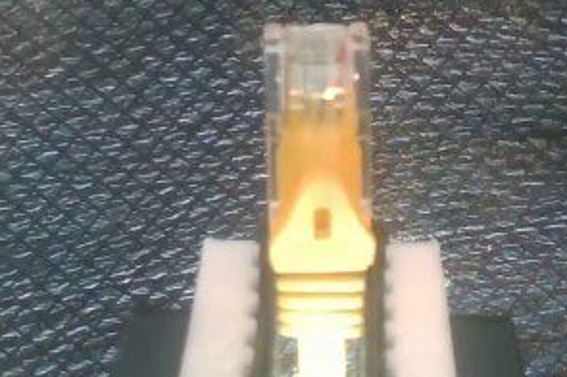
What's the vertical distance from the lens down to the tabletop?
It's 473 millimeters up.

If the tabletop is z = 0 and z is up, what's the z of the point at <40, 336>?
It's 0 millimeters up.

